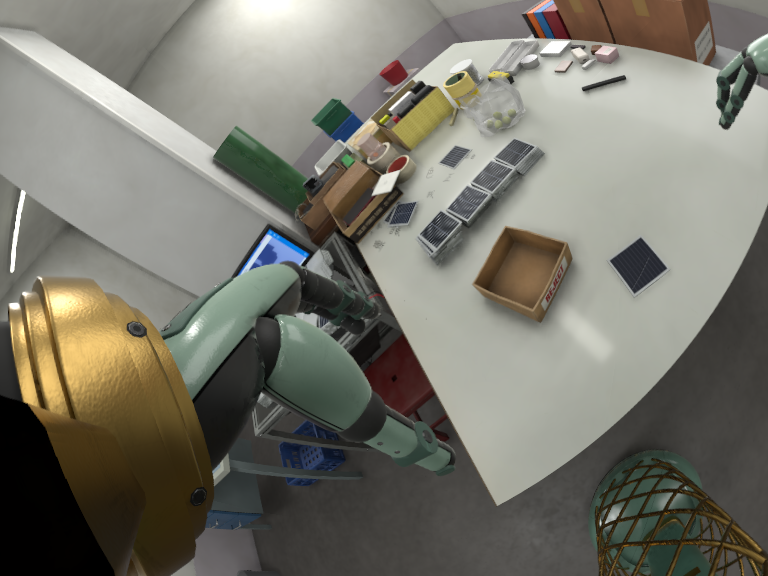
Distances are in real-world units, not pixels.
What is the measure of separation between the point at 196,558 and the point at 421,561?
165.2cm

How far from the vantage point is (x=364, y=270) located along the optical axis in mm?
979

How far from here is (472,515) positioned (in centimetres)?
95.0

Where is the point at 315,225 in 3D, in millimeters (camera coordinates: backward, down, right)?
(-1146, -247, -270)

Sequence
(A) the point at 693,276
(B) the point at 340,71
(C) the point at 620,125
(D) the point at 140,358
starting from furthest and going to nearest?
(B) the point at 340,71
(C) the point at 620,125
(A) the point at 693,276
(D) the point at 140,358

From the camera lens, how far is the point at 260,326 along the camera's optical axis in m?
0.074

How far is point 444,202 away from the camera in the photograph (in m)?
0.713

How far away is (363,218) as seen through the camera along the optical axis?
847 millimetres

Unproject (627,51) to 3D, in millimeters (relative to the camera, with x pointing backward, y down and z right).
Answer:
(-464, -689, 709)

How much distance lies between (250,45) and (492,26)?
2.512 meters

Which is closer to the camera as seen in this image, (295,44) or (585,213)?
(585,213)

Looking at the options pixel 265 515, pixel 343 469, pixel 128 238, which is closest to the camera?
pixel 128 238

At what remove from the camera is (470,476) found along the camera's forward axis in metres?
1.051

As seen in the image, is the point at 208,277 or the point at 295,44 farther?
the point at 295,44

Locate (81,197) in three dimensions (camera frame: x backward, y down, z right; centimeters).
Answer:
(-64.8, -32.6, -108.9)

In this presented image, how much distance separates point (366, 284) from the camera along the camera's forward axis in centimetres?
83.6

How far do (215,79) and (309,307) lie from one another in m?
3.381

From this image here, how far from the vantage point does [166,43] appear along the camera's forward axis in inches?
67.22

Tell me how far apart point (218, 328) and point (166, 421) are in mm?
31

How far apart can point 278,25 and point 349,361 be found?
11.540 ft

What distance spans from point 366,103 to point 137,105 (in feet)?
8.745

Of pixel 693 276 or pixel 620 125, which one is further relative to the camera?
pixel 620 125

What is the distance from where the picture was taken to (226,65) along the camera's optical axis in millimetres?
2146
